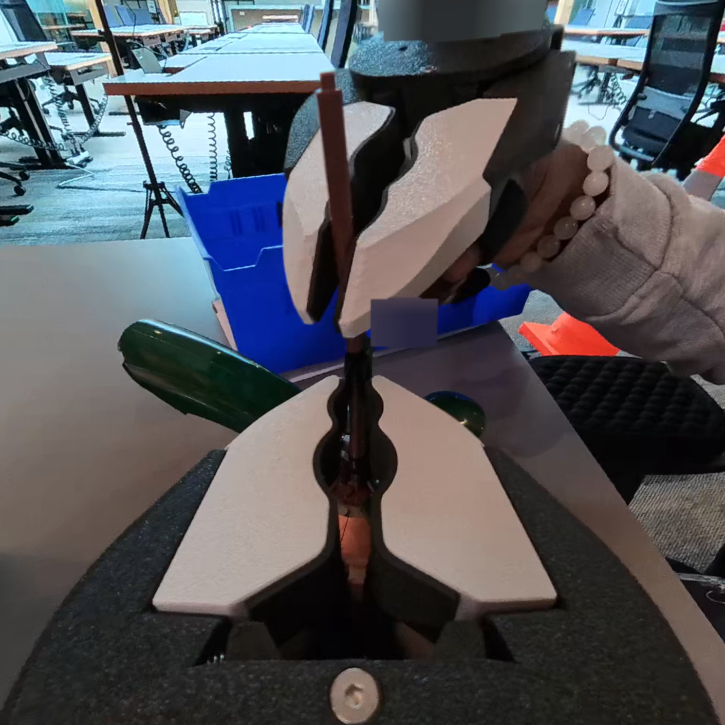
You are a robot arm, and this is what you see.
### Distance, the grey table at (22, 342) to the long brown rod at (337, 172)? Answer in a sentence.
The Euclidean distance from the grey table at (22, 342) to the long brown rod at (337, 172) measures 422 mm.

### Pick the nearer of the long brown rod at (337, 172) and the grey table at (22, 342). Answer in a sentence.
Weighing the long brown rod at (337, 172) against the grey table at (22, 342) for camera distance, the nearer is the long brown rod.

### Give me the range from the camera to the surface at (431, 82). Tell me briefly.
The surface at (431, 82) is at a depth of 153 mm.

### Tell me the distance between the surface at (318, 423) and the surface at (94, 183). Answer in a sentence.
In the real scene, the surface at (318, 423) and the surface at (94, 183) are separated by 3896 mm, point to point.

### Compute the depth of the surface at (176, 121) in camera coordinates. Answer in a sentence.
The surface at (176, 121) appears at a camera distance of 1621 mm.

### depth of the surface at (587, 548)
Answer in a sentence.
The camera sees the surface at (587, 548) at a depth of 69 mm.

